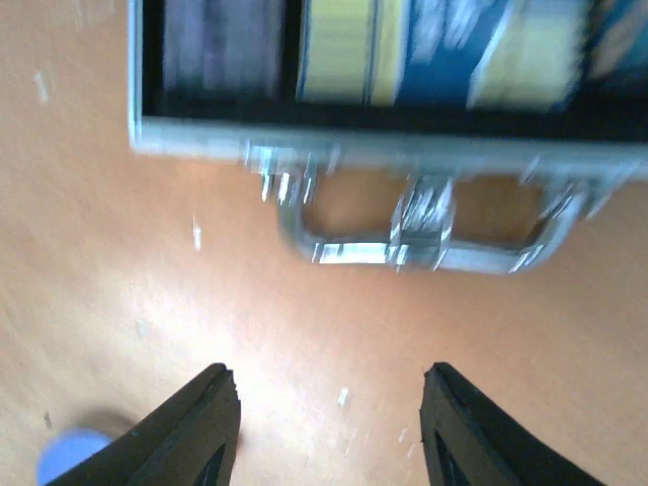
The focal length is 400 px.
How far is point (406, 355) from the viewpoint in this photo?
169 mm

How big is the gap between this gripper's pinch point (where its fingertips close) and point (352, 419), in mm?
91

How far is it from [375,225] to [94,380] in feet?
0.480

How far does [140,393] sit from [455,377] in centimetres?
15.5

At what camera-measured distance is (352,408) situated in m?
0.173

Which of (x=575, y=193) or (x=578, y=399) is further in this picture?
(x=578, y=399)

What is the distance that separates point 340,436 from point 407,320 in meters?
0.061

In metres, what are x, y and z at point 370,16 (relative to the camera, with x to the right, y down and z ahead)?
(0.015, -0.074, 0.130)

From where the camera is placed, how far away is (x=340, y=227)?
163 mm

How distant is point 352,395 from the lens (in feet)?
0.566

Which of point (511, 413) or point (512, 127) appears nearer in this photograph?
point (512, 127)

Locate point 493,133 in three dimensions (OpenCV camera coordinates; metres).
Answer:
(0.055, -0.035, 0.128)

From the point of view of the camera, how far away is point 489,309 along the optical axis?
164 millimetres

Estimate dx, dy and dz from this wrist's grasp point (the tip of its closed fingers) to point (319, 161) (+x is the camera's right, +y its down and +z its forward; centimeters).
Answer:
(-0.3, -6.1, 3.9)

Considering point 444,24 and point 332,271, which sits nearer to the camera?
point 444,24

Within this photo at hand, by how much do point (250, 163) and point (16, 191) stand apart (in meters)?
0.106

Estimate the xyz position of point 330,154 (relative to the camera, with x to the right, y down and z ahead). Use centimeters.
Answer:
(0.2, -2.9, 13.0)

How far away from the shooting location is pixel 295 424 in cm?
17.6

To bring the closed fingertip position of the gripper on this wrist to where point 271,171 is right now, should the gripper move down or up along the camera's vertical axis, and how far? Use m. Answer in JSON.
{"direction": "up", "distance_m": 0.058}

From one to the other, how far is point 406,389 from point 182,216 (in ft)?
0.398

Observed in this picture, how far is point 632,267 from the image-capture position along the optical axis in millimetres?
157

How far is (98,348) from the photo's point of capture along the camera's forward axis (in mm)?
179

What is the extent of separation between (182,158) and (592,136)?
151 millimetres

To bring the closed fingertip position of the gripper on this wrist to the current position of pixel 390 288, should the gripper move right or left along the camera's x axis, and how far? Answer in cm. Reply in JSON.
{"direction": "right", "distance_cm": 2.6}

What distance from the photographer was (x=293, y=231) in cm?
15.1
